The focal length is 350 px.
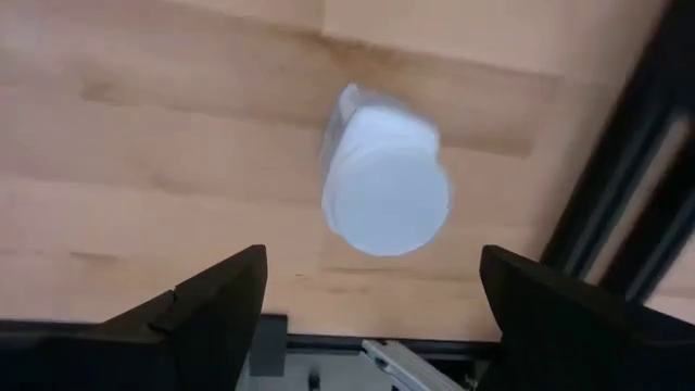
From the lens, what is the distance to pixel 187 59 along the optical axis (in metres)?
0.165

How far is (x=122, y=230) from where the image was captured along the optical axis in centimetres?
20.4

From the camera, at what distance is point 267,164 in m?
0.193

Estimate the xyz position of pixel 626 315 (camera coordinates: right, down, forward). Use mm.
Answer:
(51, 21, 63)

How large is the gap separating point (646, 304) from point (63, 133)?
0.393 metres

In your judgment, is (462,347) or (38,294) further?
(462,347)

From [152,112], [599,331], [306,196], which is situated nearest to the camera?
[599,331]

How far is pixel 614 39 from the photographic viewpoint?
7.05 inches

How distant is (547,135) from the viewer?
0.658 feet

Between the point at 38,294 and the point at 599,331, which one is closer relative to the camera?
the point at 599,331

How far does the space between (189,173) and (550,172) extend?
210mm

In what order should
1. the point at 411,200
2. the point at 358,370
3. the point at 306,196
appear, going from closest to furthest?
the point at 411,200
the point at 306,196
the point at 358,370

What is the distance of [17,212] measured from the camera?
0.193 metres

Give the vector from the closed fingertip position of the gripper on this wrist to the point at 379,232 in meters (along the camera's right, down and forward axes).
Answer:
(0.001, -0.007, 0.011)

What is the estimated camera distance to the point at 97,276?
21.7 cm

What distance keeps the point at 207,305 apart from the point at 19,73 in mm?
173

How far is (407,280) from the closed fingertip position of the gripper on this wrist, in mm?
141

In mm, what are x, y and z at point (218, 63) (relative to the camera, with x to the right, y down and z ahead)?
(-60, -64, 168)

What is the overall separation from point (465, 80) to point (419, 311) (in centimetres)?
16.1

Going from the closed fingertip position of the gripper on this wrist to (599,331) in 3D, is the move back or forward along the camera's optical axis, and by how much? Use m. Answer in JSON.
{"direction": "back", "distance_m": 0.046}

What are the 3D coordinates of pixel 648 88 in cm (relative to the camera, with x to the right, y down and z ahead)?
(15.9, -5.7, 18.3)

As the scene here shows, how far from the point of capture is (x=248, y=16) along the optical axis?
0.160m

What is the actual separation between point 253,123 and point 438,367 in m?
0.225

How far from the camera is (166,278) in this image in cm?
22.2

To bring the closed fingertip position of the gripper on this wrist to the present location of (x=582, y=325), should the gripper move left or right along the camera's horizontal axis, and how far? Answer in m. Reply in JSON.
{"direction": "right", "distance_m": 0.035}

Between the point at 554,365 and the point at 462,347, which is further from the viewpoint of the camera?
the point at 462,347

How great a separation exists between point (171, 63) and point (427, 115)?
0.130 m
